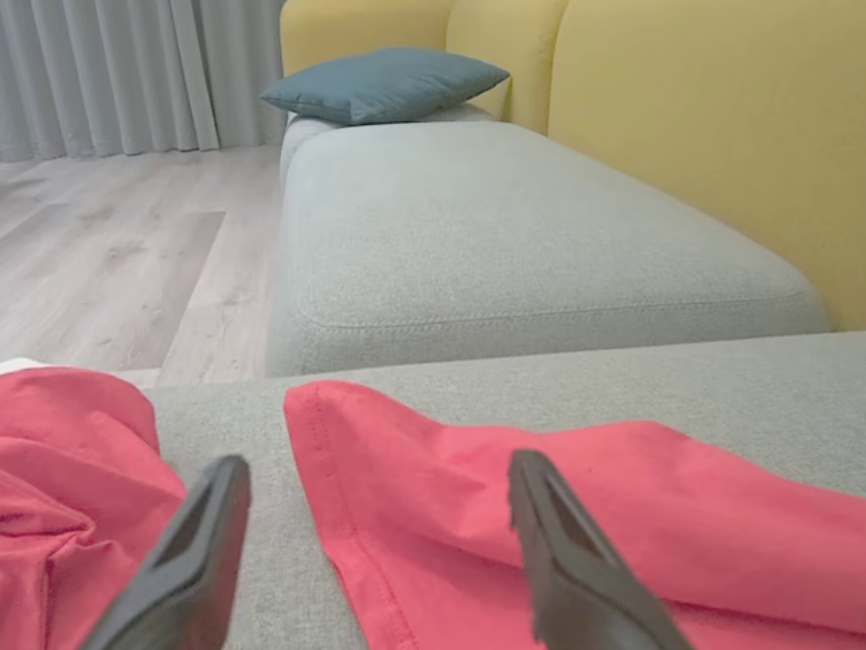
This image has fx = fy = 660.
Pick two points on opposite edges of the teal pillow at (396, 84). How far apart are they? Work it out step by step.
Real span ≈ 67.5 cm
Edge pixels: (261, 95), (510, 76)
Apparent span = √((510 − 261)² + (95 − 76)²) = 250 px
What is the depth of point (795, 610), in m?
0.206
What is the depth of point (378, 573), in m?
0.258
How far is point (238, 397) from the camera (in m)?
0.425
